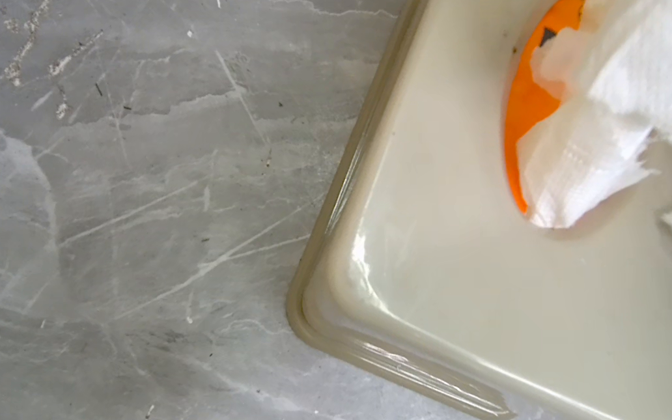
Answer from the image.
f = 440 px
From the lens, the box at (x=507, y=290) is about 0.121 m away.
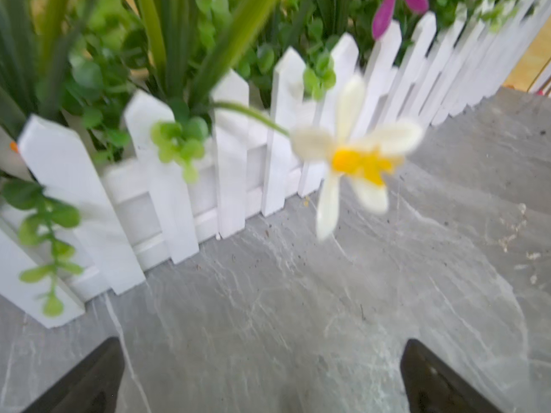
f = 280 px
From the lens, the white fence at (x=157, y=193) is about 0.141 m away.
